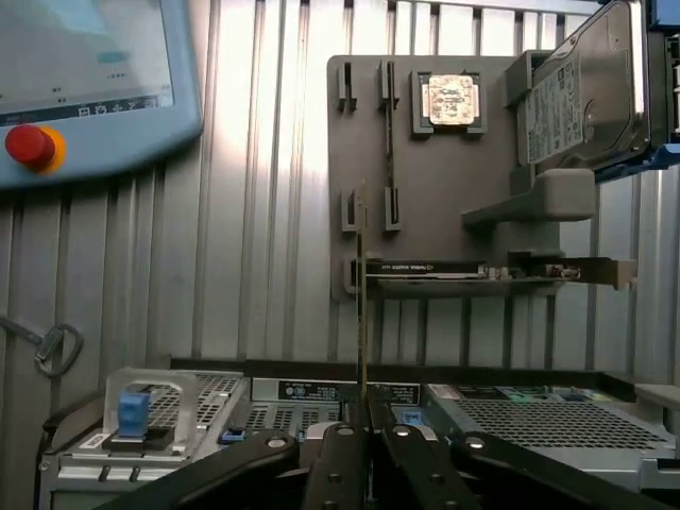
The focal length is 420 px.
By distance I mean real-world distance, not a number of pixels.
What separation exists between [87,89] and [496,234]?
0.36 metres

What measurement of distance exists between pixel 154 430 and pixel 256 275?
6.37 inches

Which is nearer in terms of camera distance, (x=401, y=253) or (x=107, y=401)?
(x=107, y=401)

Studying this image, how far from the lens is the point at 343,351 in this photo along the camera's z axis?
1.214ft

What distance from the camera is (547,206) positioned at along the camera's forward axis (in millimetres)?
236

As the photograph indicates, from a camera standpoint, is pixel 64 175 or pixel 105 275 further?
pixel 105 275

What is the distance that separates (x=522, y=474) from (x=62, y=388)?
0.39 m

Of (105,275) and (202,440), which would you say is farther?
(105,275)

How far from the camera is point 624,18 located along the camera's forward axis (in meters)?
0.24

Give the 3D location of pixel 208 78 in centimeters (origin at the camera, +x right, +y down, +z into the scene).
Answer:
(-11.5, -16.1, 36.8)

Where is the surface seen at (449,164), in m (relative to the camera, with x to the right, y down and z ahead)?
(0.098, -0.085, 0.369)

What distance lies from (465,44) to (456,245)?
0.19 meters

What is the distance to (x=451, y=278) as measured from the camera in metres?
0.29

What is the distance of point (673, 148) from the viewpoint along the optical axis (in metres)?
0.22

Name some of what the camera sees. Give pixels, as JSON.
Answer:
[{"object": "ram", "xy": [362, 287]}]

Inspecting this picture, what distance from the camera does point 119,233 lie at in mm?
360

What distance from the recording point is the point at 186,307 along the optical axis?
0.36 meters

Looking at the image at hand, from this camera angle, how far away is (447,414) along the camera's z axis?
0.29 m
